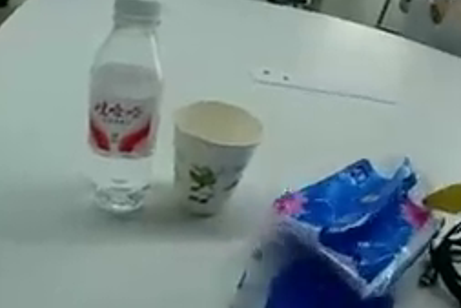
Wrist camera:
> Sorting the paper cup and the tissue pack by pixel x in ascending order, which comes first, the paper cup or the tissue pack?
the paper cup
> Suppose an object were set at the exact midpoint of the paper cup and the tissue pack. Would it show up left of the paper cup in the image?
no
